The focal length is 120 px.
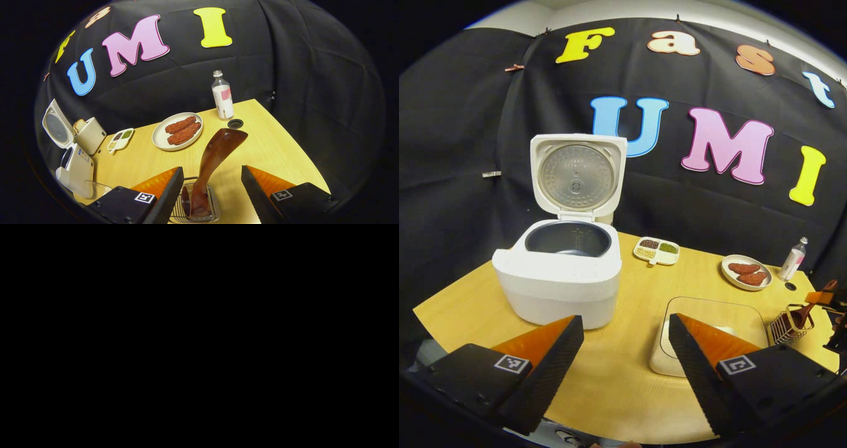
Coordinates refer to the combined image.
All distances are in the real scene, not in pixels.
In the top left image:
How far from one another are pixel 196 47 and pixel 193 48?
0.044 feet

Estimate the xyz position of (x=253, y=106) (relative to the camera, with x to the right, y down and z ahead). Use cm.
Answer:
(22.6, -3.1, 46.0)

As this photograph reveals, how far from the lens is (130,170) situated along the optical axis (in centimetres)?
30.9

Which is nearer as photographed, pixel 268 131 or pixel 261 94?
pixel 268 131

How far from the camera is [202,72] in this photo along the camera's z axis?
1.959 feet

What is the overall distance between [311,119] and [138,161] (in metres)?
0.861

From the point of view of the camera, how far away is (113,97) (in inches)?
22.23

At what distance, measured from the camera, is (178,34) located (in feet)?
1.573

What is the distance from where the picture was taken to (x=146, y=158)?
0.350 meters

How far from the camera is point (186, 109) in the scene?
26.88 inches

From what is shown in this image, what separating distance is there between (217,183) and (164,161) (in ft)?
0.601

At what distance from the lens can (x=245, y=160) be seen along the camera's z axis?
0.827 ft

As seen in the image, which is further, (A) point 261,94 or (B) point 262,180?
(A) point 261,94

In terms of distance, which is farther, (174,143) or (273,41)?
(273,41)

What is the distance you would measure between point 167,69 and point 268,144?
0.577 metres

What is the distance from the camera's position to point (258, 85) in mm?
680

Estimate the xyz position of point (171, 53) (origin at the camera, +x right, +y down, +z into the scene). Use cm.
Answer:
(-15.0, -34.2, 52.5)
